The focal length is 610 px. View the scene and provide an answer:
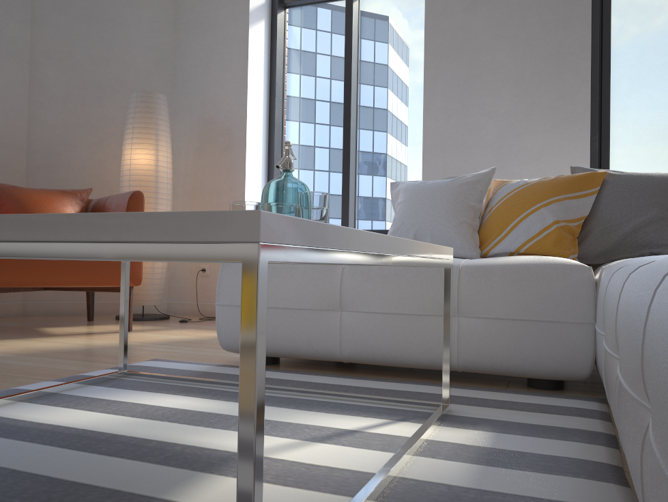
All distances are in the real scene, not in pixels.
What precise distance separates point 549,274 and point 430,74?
2.36 m

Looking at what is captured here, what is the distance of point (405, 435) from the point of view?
1356 millimetres

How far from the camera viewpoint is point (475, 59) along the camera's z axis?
12.5 ft

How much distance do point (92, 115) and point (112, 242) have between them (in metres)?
4.14

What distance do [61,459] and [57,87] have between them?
3.82 metres

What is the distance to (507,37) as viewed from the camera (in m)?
3.75

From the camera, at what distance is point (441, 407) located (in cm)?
156

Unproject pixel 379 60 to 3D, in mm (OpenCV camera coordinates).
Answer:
(343, -1427, 4539)

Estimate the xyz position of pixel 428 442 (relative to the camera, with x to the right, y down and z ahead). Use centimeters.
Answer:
(20, 41, 131)

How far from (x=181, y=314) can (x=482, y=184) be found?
2.67m

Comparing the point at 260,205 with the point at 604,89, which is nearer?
the point at 260,205

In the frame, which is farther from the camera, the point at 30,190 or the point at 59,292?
the point at 59,292

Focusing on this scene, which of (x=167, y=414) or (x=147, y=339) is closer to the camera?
(x=167, y=414)

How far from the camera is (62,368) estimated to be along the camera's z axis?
2.19 m

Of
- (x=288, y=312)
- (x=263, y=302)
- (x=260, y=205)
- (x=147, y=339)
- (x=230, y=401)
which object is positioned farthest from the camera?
(x=147, y=339)

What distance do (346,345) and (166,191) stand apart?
96.4 inches

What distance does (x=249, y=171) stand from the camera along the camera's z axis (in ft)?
14.6

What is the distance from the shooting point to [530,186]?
259cm

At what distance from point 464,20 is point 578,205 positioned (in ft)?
6.17

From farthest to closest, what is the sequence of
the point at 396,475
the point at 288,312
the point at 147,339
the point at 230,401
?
the point at 147,339
the point at 288,312
the point at 230,401
the point at 396,475

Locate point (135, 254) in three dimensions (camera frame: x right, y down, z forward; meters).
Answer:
(-0.22, 0.00, 0.66)

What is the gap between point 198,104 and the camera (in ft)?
14.9

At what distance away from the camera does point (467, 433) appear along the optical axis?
1386 millimetres
